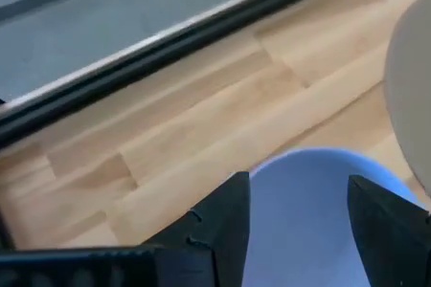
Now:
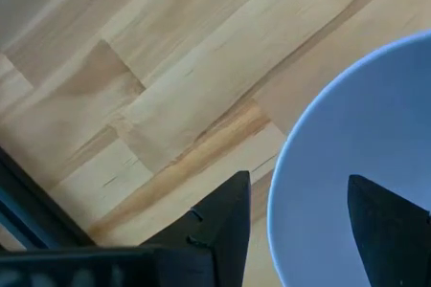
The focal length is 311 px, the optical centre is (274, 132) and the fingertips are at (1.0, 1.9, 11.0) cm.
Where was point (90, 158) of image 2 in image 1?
[77, 235]
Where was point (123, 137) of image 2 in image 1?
[109, 221]
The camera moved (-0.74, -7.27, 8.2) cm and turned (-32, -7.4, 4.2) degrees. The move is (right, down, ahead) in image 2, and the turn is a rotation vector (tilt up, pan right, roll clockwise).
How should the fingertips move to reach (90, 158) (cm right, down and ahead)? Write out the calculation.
Match in image 1: (77, 235)
Lens distortion: small
Corrected for the turn = (77, 235) rotated by (32, 7.4, -4.2) degrees = (136, 67)
Parallax in y = 67 - 158 = -91 px
Pixels from centre = 67 - 132 = -65 px
Depth = (focal length * move down - pixels from centre * move ahead) / parallax = (311 * (-7.27) - (-65) * 8.2) / (-91) = (-2260.97 - (-533)) / (-91) = -1727.97 / (-91) = 19.0 cm
Right of the camera ≈ -11.4 cm
Down from the camera ≈ 1.6 cm
Offset = (right, down, depth) - fingertips = (-11.4, 1.6, 19.0) - (1.0, 1.9, 11.0) = (-12.4, -0.3, 8.0) cm
Would the fingertips close on that exact spot? no
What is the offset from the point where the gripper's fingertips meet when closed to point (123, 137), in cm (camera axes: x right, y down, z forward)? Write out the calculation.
Match in image 1: (109, 221)
Lens distortion: small
Corrected for the turn = (109, 221) rotated by (32, 7.4, -4.2) degrees = (159, 52)
Parallax in y = 52 - 137 = -85 px
Pixels from centre = 52 - 132 = -80 px
Depth = (focal length * move down - pixels from centre * move ahead) / parallax = (311 * (-7.27) - (-80) * 8.2) / (-85) = (-2260.97 - (-656)) / (-85) = -1604.97 / (-85) = 18.9 cm
Right of the camera = (x - centre x) * depth / focal length = (123 - 274) * 18.9 / 311 = -9.2 cm
Down from the camera = (y - centre y) * depth / focal length = (137 - 132) * 18.9 / 311 = 0.3 cm
Offset = (right, down, depth) - fingertips = (-9.2, 0.3, 18.9) - (1.0, 1.9, 11.0) = (-10.2, -1.6, 7.9) cm
Would the fingertips close on that exact spot? no
